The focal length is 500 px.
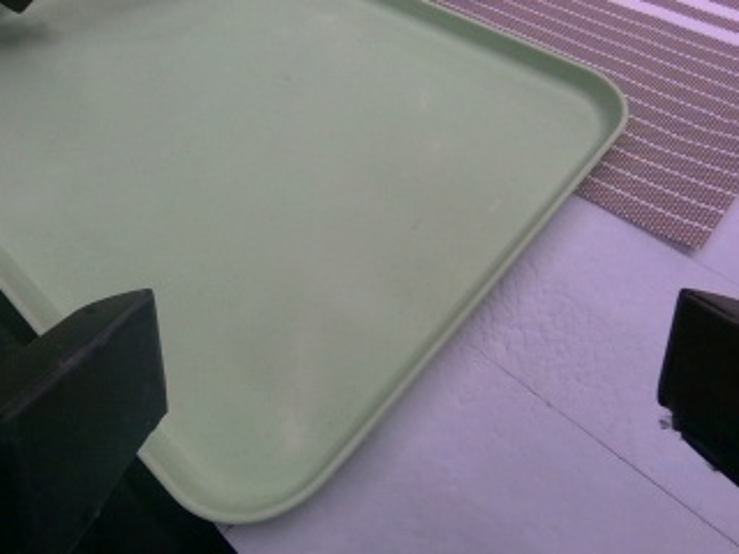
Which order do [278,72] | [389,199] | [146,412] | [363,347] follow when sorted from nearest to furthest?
1. [146,412]
2. [363,347]
3. [389,199]
4. [278,72]

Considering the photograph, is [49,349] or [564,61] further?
[564,61]

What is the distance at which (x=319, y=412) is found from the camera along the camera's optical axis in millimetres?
184

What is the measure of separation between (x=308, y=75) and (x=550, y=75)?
0.13 metres

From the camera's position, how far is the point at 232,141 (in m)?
0.26

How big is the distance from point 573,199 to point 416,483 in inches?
5.69

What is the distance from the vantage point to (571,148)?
24.3 centimetres

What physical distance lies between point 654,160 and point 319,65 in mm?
185

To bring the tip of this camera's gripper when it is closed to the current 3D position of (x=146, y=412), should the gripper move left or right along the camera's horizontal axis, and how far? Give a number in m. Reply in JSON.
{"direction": "left", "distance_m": 0.044}

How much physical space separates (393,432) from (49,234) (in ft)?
0.61

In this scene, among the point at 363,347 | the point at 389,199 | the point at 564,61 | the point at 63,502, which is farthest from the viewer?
the point at 564,61

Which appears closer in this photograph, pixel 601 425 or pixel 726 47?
pixel 601 425

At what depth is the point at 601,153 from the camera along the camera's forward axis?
0.23 m

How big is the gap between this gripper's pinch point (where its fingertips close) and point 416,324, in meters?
0.09

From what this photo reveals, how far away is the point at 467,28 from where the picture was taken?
0.941 feet

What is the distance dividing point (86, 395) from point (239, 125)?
0.740 feet

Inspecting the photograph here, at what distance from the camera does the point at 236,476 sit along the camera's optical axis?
174 millimetres

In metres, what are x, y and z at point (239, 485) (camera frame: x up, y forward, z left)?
(-0.072, 0.172, 0.045)

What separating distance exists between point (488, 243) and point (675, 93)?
0.14 meters

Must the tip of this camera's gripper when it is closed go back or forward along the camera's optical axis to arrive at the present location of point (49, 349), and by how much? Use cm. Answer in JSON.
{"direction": "back", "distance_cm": 4.6}

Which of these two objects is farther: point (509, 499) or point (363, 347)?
point (363, 347)

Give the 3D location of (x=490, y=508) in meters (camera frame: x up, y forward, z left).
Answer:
(-0.077, 0.167, -0.040)

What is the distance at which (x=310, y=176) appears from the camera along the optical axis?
0.804 feet

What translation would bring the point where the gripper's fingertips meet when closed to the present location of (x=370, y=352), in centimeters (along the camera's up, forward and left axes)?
(-2.3, 8.3, 0.7)

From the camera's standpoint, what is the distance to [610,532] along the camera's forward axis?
0.530 feet

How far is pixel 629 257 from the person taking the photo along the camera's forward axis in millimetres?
214

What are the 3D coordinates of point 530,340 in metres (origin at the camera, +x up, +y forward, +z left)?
(-0.025, 0.197, -0.063)
